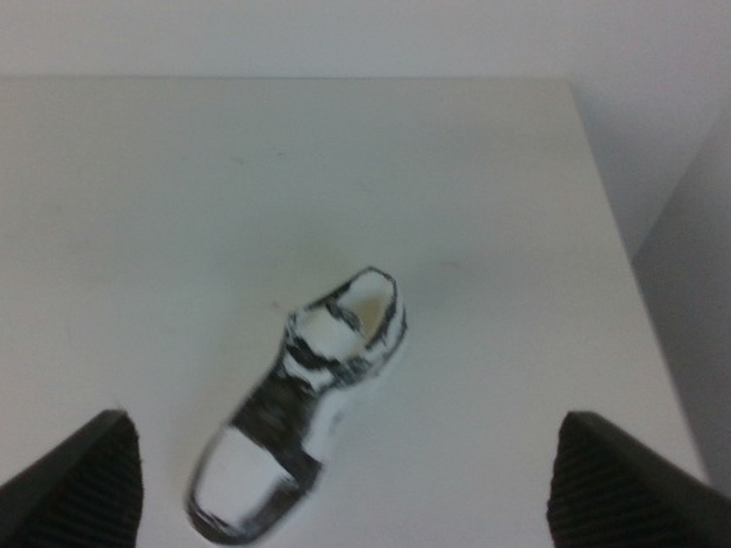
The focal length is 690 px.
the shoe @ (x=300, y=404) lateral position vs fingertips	Left by 1.3 cm.
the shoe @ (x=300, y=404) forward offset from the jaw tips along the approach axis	19.6 cm.
